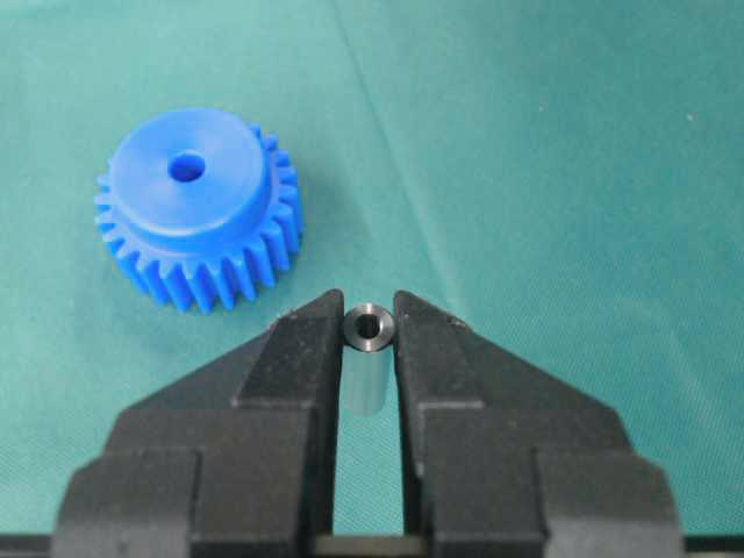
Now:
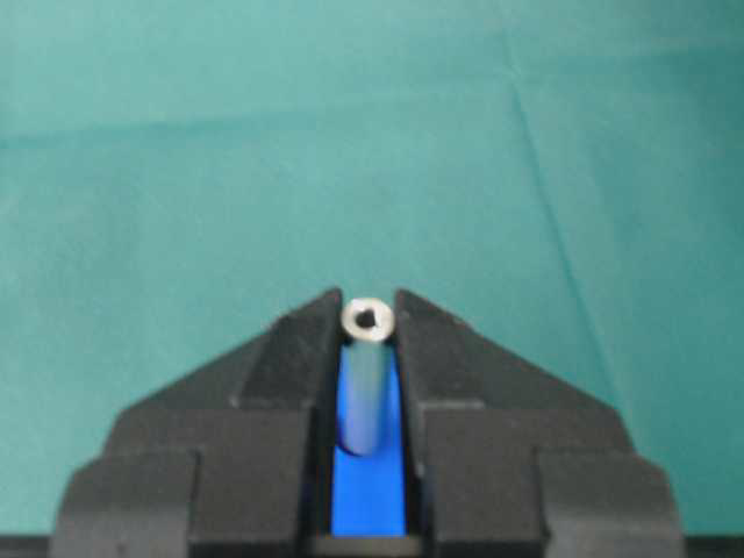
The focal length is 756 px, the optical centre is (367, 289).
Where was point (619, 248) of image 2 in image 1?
[400, 59]
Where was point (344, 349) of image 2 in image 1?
moved
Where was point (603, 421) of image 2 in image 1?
on the gripper
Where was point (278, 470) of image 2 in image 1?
on the gripper
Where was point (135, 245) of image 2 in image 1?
[23, 94]
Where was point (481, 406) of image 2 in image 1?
on the gripper
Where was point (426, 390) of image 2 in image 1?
on the gripper
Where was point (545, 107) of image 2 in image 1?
out of view
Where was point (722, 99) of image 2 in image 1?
out of view
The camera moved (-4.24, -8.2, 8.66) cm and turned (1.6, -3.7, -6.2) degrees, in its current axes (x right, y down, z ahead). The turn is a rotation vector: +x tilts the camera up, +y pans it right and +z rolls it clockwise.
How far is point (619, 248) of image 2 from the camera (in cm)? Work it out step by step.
In image 1: (400, 59)
Lens distortion: small
With the camera's turn undone = (400, 59) rotated by (-1.6, 3.7, 6.2) degrees = (472, 88)
Shift in y = 88 - 248 = -160 px
Pixels from centre = 88 - 289 = -201 px
Depth = (focal length × move down - pixels from centre × move ahead) / shift = (756 × (-8.2) - (-201) × 8.66) / (-160) = (-6199.2 - (-1740.66)) / (-160) = -4458.54 / (-160) = 27.9 cm
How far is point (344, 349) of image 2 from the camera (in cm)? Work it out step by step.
In image 1: it moved, so can't triangulate
Depth ≈ 14.6 cm
